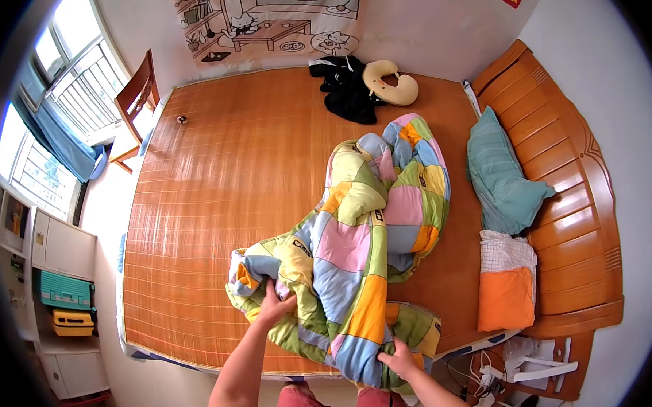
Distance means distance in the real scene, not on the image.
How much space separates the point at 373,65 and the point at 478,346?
57.93 inches

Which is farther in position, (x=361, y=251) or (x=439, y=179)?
(x=439, y=179)

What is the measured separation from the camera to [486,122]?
91.2 cm

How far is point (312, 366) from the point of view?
637mm

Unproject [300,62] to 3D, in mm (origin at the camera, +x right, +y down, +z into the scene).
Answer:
(-150, -784, 1069)

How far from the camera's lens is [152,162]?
86.0 cm

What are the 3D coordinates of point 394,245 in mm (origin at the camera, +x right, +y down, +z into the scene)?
(216, 132, 680)

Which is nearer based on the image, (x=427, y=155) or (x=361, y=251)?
(x=361, y=251)

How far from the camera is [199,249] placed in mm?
758

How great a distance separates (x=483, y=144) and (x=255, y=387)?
124.7 centimetres

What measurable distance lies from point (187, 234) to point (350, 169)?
0.681m

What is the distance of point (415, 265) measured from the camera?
0.763 metres

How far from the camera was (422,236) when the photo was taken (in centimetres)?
69.1

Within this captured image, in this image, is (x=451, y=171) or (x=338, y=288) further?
(x=451, y=171)

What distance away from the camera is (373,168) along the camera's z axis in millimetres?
823

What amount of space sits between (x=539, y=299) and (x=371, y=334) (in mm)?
956

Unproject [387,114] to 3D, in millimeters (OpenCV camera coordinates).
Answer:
(305, -448, 1034)

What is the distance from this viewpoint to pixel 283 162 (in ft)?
2.983

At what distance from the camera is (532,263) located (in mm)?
637

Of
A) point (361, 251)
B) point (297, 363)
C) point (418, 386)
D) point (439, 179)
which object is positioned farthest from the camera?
point (439, 179)

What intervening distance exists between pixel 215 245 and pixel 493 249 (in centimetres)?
110.5

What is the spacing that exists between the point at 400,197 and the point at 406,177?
0.091 metres

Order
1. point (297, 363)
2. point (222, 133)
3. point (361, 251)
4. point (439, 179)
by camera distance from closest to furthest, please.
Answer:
point (361, 251) < point (297, 363) < point (439, 179) < point (222, 133)
